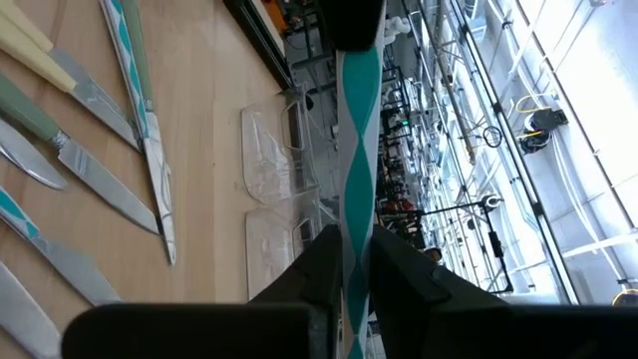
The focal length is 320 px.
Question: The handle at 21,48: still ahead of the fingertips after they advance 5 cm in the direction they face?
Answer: Yes.

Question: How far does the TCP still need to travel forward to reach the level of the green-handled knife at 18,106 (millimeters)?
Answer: 81 mm.

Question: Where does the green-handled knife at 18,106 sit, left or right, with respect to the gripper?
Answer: Left.

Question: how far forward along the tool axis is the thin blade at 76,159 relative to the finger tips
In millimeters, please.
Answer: 102 mm.

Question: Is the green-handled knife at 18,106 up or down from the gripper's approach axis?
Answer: Up.

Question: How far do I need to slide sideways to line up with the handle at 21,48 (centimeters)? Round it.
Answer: Left: 18 cm.

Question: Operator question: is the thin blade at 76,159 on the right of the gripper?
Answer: No.

